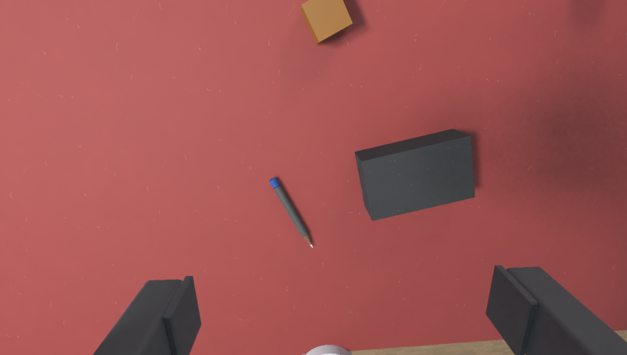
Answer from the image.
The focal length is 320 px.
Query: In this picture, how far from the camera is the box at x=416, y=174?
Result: The depth is 388mm.
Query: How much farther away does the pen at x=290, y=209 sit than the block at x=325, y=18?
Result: Roughly 100mm.
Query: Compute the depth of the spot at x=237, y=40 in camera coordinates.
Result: Roughly 372mm from the viewpoint.
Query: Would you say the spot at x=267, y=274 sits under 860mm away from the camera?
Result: Yes.
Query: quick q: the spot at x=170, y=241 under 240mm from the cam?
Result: No.
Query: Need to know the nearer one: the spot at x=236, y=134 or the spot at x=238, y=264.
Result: Going with the spot at x=236, y=134.
